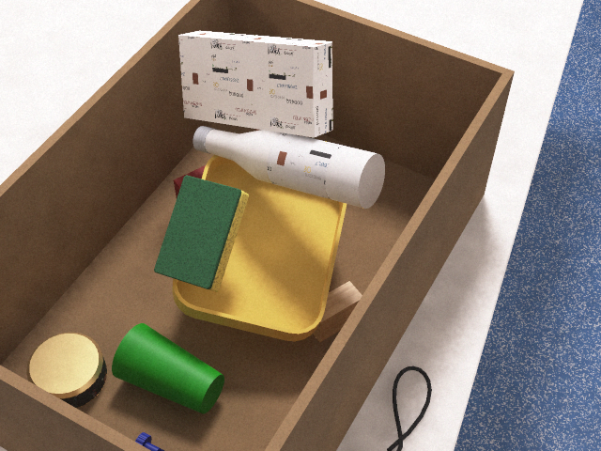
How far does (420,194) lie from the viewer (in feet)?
3.940

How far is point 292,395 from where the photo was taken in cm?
101.6

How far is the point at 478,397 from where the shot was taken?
186.4 centimetres

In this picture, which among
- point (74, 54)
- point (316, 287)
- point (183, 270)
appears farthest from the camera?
point (74, 54)

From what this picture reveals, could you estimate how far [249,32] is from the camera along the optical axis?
47.25 inches

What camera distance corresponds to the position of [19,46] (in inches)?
54.90

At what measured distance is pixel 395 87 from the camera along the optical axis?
113.3 centimetres

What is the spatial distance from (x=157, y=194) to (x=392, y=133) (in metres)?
0.327

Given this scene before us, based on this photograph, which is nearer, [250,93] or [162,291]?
[250,93]

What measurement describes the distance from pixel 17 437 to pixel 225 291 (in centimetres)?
27.0

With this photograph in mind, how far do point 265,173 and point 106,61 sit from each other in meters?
0.500

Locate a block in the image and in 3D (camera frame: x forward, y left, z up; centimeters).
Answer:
(337, 310), at (103.4, -4.3, -9.8)

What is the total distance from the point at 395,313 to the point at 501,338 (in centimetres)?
105.1

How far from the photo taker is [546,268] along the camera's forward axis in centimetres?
207.0

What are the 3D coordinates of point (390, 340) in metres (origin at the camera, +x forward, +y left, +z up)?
(1.005, -0.101, -0.129)

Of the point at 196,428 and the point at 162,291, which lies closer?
the point at 196,428

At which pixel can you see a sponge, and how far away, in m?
[201,232], 0.960 m

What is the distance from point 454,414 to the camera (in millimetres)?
1004

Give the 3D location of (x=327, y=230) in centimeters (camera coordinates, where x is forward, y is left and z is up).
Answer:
(106.9, -3.2, -0.6)
